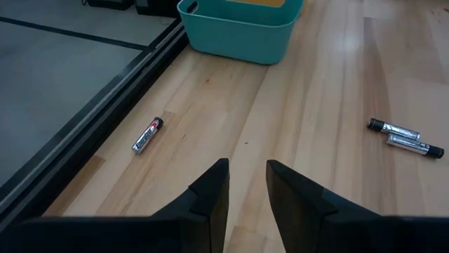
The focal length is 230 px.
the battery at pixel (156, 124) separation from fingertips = 15.3 centimetres
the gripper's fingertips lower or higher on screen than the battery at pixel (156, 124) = lower
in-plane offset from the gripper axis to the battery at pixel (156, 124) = 8.3 centimetres to the left, 2.1 centimetres down
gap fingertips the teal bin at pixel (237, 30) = 21.1 centimetres
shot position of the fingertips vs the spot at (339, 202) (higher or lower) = higher
